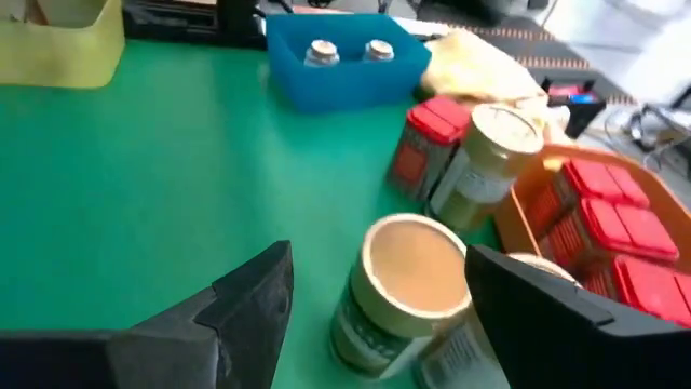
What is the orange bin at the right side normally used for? It is used for holding and organizing small items.
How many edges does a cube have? Twelve
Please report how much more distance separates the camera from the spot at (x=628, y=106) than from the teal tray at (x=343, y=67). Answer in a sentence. The depth offset of the spot at (x=628, y=106) relative to the teal tray at (x=343, y=67) is 230.0 cm.
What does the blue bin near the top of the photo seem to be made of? Plastic
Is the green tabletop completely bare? No, it has items on it.
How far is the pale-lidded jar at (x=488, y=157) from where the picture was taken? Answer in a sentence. From where the picture was taken, the pale-lidded jar at (x=488, y=157) is about 26.6 cm away.
